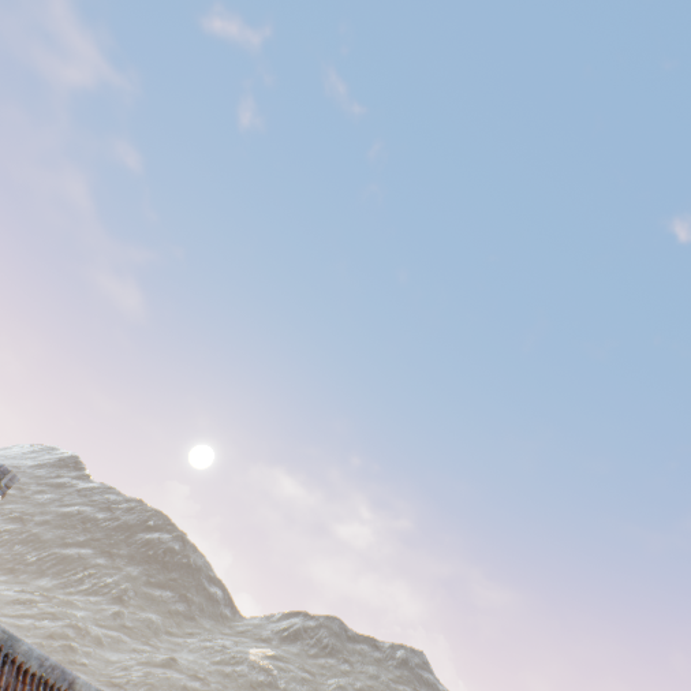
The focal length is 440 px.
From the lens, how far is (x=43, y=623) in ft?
193

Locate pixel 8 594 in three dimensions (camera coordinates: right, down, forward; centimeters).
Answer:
(-4942, 3734, 6583)

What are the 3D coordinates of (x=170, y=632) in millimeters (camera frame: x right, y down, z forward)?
(-30759, 51529, 76714)

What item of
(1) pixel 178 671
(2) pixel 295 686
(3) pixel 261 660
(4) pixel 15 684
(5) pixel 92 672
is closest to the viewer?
(4) pixel 15 684

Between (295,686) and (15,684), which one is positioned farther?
(295,686)

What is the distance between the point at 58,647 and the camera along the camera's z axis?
53.3 m

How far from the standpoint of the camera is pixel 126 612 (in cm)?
7483

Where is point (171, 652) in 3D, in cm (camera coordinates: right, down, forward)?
(-2750, 4948, 6891)

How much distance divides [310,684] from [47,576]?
50481 millimetres

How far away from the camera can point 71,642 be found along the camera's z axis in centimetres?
5561

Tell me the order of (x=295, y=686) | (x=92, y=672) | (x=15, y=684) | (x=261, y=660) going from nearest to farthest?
(x=15, y=684) < (x=92, y=672) < (x=295, y=686) < (x=261, y=660)

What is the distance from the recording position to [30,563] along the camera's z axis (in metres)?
80.0

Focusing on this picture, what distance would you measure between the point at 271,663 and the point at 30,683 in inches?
3423

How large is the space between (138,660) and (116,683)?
29.1ft

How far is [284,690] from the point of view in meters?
68.3

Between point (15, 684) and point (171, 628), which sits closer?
point (15, 684)

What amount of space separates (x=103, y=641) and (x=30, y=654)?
7254cm

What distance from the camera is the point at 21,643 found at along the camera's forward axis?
666 centimetres

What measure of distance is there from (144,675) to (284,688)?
2465 cm

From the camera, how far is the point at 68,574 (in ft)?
265

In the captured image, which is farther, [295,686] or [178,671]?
[295,686]

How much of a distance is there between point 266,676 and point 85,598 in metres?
34.1

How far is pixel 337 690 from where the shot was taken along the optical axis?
250 feet
